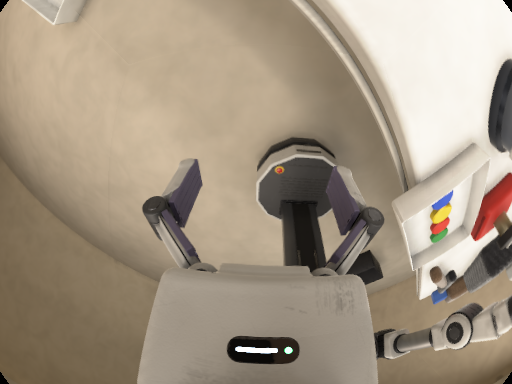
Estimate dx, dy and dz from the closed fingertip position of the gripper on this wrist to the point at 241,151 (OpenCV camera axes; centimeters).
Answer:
(-10.3, -25.5, 109.1)

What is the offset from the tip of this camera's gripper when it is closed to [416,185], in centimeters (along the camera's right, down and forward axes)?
(26.7, 0.2, 10.4)

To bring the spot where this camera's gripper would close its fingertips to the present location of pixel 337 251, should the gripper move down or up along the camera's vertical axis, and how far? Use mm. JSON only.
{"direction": "down", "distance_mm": 39}

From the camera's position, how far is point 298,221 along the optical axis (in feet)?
3.409

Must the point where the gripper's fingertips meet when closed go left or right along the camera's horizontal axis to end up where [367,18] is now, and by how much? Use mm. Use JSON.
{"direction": "right", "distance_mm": 104}

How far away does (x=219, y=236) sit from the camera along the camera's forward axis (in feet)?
6.302

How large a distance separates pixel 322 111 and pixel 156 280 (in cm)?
419.2

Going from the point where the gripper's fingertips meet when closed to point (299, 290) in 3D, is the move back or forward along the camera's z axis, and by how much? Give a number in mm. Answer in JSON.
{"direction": "back", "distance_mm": 85}

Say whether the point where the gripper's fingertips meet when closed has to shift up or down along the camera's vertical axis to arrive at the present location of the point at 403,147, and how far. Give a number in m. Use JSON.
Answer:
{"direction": "up", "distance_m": 0.058}

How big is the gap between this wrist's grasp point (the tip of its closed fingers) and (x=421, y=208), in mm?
268

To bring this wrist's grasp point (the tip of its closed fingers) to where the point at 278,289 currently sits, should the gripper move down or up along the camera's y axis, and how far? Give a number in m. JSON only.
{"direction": "down", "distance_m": 0.042}

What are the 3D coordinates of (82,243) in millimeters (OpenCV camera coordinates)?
(-3393, 1007, 2477)

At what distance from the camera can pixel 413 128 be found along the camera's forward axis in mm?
180

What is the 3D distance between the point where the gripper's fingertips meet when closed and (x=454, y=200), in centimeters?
45.8

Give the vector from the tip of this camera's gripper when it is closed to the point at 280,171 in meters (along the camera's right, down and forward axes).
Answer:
(0.124, -0.097, 0.863)

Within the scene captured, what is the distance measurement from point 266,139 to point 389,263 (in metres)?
2.878

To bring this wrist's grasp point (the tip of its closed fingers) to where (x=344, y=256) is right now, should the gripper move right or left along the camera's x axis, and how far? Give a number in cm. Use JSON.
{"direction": "right", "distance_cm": 3.2}

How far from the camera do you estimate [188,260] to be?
0.254 ft

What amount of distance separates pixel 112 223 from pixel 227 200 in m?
1.763

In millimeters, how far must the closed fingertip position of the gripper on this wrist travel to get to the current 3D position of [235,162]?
1178
